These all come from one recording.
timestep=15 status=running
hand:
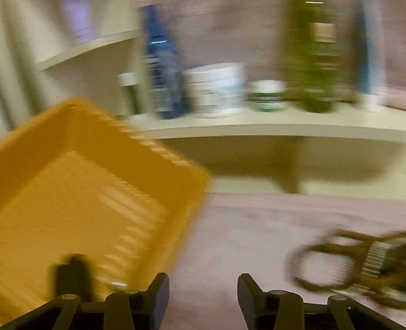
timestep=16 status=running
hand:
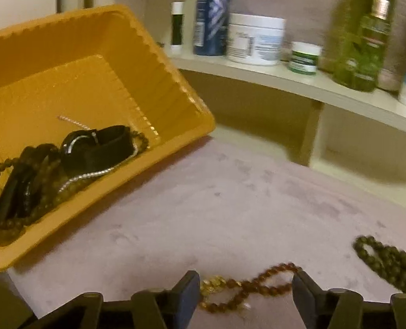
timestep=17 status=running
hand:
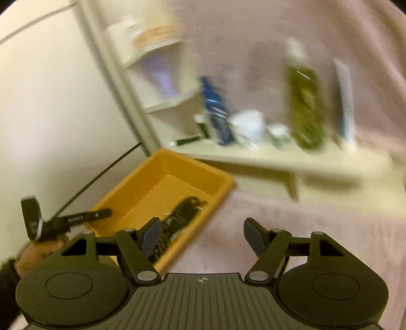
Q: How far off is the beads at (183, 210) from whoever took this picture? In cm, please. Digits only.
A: 37.8
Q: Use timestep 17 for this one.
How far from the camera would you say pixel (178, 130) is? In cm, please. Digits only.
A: 50.3
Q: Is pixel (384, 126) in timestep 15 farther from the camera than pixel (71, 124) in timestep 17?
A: no
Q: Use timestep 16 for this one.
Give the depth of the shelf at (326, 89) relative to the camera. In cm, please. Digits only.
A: 24.6
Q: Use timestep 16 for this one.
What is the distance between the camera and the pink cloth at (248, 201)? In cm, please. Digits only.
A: 24.8
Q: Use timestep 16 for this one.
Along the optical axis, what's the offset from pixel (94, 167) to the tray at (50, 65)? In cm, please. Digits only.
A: 5.3
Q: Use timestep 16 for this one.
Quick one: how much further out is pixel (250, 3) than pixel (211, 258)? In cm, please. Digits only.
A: 12.4
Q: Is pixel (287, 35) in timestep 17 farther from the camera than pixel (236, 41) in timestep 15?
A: no
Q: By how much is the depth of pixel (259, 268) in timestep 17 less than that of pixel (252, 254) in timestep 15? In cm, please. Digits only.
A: 18.8
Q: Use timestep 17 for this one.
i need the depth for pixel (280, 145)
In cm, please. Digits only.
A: 30.1
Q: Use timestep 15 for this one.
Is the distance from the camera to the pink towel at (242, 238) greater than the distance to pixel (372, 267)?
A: yes
